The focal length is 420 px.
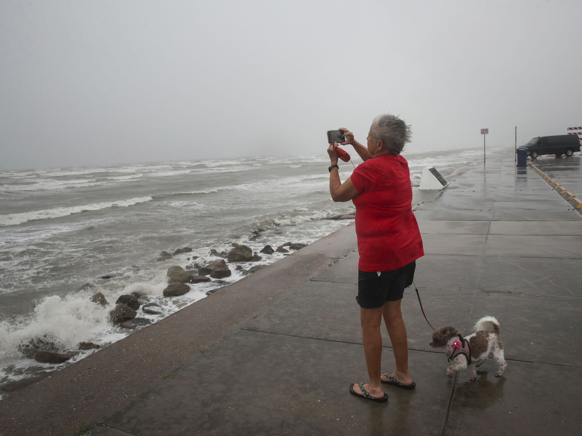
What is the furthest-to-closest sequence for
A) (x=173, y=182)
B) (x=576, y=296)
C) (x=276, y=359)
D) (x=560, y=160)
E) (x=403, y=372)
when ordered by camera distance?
1. (x=173, y=182)
2. (x=560, y=160)
3. (x=576, y=296)
4. (x=276, y=359)
5. (x=403, y=372)

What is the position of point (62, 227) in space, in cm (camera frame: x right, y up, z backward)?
(-837, -36, -1551)

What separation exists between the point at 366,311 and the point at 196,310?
2868 millimetres

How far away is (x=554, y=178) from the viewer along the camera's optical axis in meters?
15.8

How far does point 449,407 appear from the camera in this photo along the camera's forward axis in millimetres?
2709

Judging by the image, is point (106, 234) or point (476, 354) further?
point (106, 234)

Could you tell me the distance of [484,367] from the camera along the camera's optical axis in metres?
3.19

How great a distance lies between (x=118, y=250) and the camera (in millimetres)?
10871

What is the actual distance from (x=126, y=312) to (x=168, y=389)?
9.75 feet

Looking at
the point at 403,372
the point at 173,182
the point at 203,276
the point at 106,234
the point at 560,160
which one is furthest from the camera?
the point at 173,182

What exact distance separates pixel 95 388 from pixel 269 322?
1.65 metres

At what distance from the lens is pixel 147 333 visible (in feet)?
14.6

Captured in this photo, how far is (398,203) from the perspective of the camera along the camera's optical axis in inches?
104

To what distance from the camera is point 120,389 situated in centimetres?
339

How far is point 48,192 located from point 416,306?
3578 centimetres

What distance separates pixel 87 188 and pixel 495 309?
121 feet

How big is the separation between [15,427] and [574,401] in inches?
151

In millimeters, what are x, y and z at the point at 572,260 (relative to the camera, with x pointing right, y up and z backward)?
(3877, -583, -5582)

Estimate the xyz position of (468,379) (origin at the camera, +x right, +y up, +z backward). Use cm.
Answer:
(131, -120, -303)

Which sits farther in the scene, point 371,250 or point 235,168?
point 235,168

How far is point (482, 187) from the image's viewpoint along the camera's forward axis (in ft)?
48.5

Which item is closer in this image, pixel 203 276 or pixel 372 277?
pixel 372 277

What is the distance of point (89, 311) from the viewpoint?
19.5ft
